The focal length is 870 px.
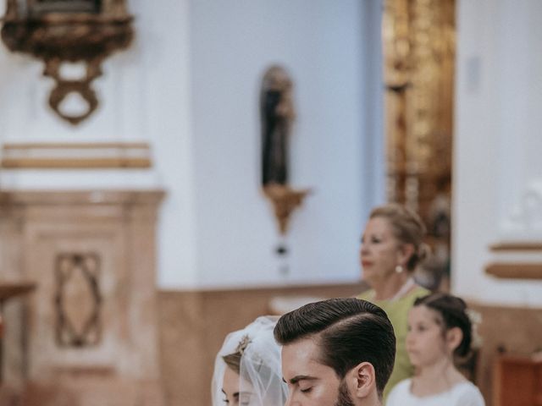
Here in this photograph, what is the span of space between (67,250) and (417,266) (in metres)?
4.49

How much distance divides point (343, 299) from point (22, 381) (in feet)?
19.9

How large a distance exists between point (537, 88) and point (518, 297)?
1.34m

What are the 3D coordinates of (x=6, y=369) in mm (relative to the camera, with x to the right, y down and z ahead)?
(-2218, 1395, 7289)

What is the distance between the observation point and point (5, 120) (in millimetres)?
7402

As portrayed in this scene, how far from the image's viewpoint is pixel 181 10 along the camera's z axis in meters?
7.31

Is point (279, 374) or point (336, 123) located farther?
point (336, 123)

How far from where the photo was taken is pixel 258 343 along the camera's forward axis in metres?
2.28

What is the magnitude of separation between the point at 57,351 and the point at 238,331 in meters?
5.32

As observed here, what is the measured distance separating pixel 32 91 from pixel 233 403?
5.74 meters

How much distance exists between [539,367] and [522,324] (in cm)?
48

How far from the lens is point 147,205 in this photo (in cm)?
734

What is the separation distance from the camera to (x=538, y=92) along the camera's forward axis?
5.57 m

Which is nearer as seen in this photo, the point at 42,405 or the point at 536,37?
the point at 536,37

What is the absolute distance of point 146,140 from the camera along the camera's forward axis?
292 inches

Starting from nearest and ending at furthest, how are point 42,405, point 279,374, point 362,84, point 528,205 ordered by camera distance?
point 279,374 → point 528,205 → point 42,405 → point 362,84

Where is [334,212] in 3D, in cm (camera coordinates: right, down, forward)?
(59, 9, 805)

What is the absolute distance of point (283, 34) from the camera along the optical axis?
303 inches

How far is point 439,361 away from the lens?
3.01 metres

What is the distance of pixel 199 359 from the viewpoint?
7.34 m

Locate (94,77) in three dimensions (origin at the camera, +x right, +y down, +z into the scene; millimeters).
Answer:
(-1497, -1066, 7371)

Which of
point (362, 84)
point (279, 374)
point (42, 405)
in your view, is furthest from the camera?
point (362, 84)

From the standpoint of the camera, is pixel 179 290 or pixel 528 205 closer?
pixel 528 205
